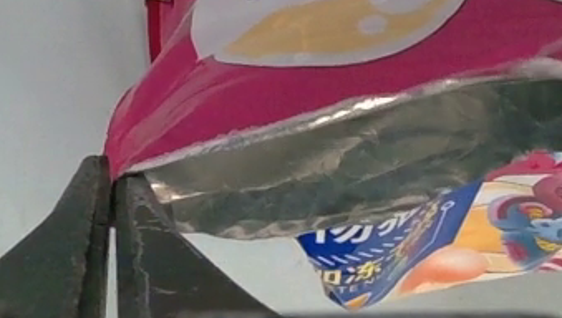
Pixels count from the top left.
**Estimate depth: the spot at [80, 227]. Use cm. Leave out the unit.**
10

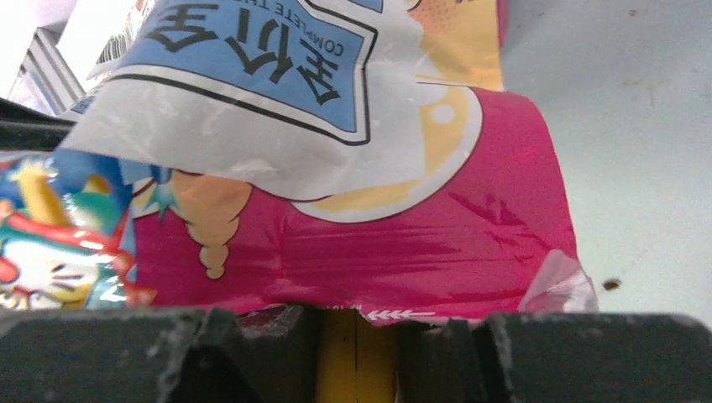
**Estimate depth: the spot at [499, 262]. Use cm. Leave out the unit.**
8

